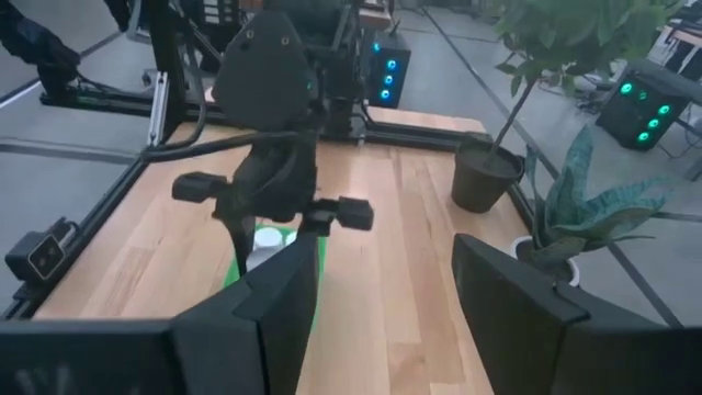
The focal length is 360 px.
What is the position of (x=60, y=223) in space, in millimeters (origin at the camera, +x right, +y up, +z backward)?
(-391, -36, -474)

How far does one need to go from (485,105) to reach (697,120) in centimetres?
183.7

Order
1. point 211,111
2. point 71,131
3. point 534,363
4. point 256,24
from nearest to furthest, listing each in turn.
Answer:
point 534,363, point 256,24, point 211,111, point 71,131

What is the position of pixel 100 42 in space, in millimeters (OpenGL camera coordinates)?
(-2242, 1384, -3143)

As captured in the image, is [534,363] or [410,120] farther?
[410,120]

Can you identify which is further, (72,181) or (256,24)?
(72,181)

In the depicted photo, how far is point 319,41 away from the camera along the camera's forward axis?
0.314 metres

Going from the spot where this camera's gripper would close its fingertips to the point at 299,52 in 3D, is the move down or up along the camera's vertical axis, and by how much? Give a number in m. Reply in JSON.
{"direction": "up", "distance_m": 0.118}

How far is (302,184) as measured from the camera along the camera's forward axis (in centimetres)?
28.1

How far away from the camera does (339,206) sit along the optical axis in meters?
0.341

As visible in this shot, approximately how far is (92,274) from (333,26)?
17.48 inches

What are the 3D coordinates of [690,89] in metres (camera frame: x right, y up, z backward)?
(2.685, 0.849, -2.782)

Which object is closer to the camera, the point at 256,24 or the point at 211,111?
the point at 256,24

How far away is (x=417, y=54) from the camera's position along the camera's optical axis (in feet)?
13.333

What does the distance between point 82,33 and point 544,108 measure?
14.290ft

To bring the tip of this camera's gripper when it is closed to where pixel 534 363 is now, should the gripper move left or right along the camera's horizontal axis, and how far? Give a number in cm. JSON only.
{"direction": "right", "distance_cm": 2.4}

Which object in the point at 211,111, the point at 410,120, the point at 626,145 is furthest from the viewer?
the point at 626,145

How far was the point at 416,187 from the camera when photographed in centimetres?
72.1

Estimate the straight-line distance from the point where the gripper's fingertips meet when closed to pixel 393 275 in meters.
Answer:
0.448

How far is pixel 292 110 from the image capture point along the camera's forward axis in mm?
249

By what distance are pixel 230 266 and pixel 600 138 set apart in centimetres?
360.0

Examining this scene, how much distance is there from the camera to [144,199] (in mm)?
592

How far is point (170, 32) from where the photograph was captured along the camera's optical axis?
0.676 metres

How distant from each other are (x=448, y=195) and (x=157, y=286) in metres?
0.529

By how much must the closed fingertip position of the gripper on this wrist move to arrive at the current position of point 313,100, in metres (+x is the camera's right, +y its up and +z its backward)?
(-0.037, 0.087, -0.144)

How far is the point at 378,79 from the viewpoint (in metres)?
2.772

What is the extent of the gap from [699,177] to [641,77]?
3.038ft
